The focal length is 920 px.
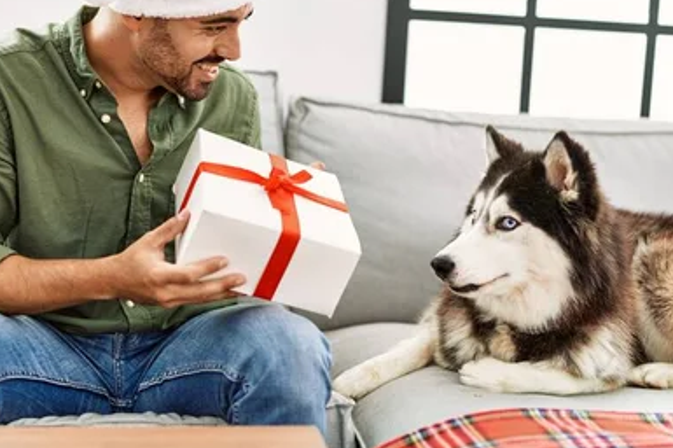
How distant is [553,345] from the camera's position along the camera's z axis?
1.53m

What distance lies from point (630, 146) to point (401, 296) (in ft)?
2.13

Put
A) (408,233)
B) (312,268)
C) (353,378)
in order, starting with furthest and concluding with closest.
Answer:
(408,233)
(353,378)
(312,268)

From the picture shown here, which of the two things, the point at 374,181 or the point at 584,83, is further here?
the point at 584,83

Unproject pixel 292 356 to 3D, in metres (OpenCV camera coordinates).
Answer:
(-0.06, 0.19, 1.33)

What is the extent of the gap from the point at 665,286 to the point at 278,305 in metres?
0.68

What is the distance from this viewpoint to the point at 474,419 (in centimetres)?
136

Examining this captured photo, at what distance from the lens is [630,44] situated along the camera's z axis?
2684 mm

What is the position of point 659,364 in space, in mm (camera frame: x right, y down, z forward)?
(549, 239, 1594)

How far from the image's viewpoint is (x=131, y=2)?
1.41m

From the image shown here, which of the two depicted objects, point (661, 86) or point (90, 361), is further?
point (661, 86)

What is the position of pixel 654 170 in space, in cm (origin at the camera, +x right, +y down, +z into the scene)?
(72, -12, 211)

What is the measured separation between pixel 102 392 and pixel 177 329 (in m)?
0.15

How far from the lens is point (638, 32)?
2.65 m

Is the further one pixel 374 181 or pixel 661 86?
pixel 661 86

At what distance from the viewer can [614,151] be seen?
6.91 ft

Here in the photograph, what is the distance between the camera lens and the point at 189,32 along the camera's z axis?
145cm

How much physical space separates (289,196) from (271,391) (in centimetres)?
28

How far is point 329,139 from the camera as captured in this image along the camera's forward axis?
6.68 feet

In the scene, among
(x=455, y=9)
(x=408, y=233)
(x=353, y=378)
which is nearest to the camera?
(x=353, y=378)

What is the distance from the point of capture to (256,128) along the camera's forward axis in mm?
1692

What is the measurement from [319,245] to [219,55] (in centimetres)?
41

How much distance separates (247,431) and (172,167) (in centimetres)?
56
